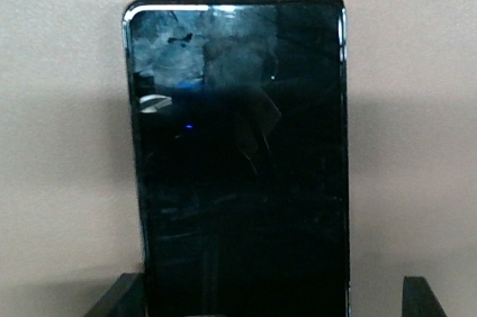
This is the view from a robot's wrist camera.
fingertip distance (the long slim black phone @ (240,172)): 2 in.
